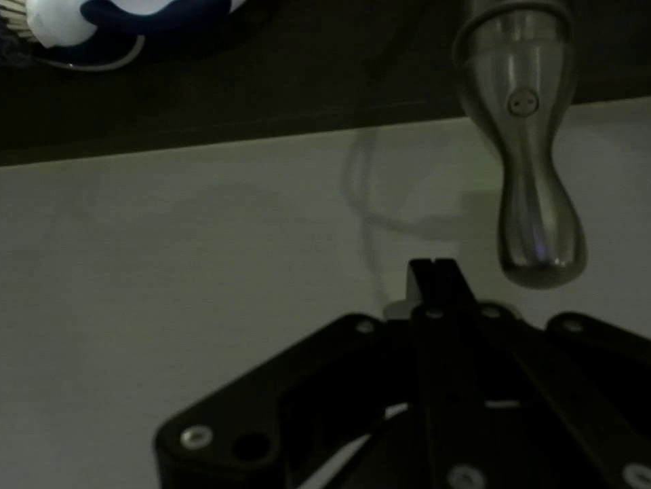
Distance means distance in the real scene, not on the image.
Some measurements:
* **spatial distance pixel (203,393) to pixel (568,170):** 264 millimeters
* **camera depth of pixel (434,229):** 309 millimeters
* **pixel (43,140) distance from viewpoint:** 403 millimeters
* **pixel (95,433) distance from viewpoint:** 328 millimeters
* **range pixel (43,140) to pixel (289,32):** 213 millimeters
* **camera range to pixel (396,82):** 328 millimeters
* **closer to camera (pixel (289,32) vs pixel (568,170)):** pixel (568,170)
